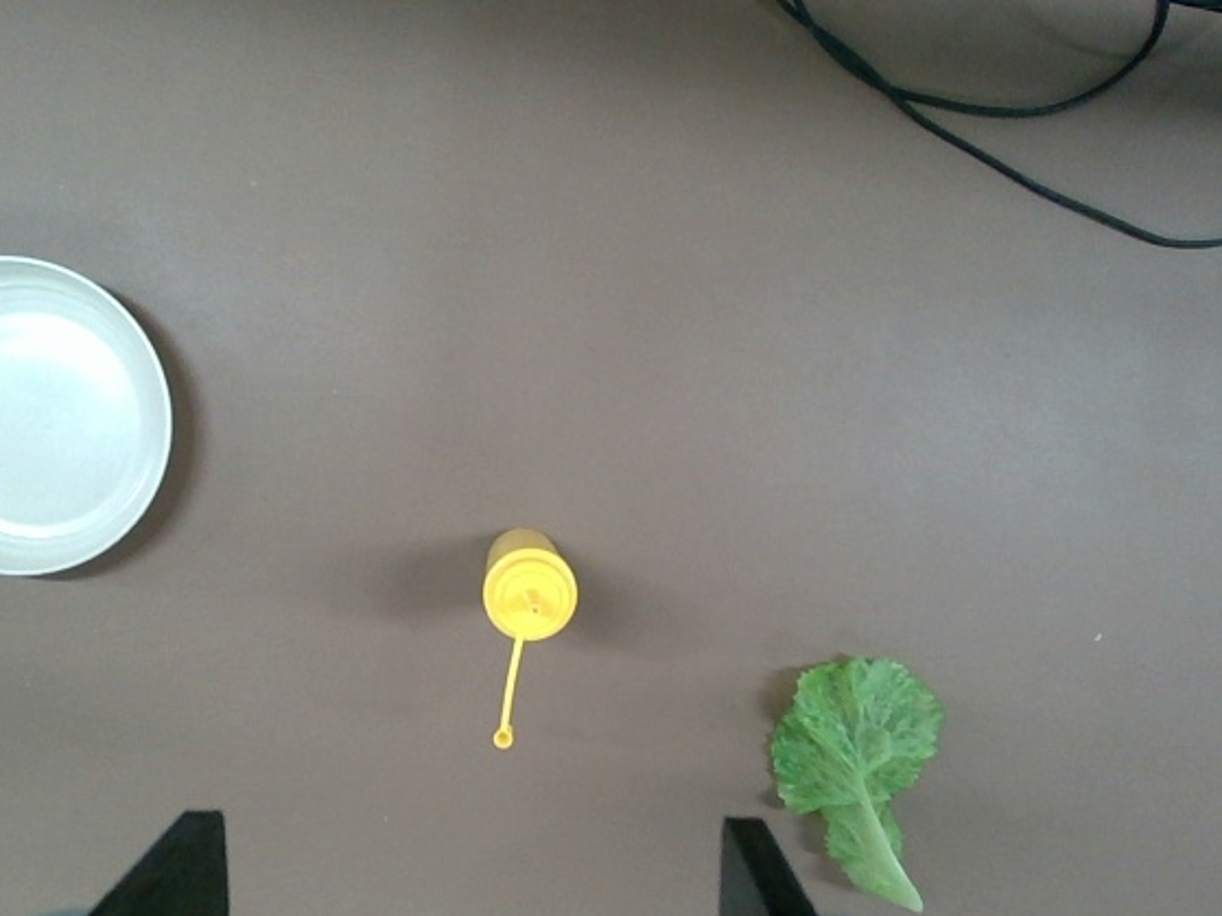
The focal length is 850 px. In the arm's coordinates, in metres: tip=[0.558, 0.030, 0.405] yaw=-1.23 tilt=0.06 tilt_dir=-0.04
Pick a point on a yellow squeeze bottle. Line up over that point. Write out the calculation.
Yellow squeeze bottle: pixel (527, 586)
Going straight down, the gripper lands at: (498, 618)
Gap right in the picture ≈ 0.015 m
Gap up in the picture ≈ 0.016 m
Picture right, in the arm's axes = (cos(yaw), sin(yaw)) = (cos(-1.23), sin(-1.23)) = (0.334, -0.942)
Picture up, in the arm's axes = (-sin(yaw), cos(yaw)) = (0.942, 0.334)
Move = gap right * picture right + gap up * picture up = 0.015 * (0.334, -0.942) + 0.016 * (0.942, 0.334) = (0.020, -0.009) m
Goal = tip + move = (0.558, 0.030) + (0.020, -0.009) = (0.578, 0.021) m
Length of the move = sqrt(0.020^2 + (-0.009)^2) = 0.022 m
Lined up before the move (within 0.02 m)? 0.022 >= 0.02, so no
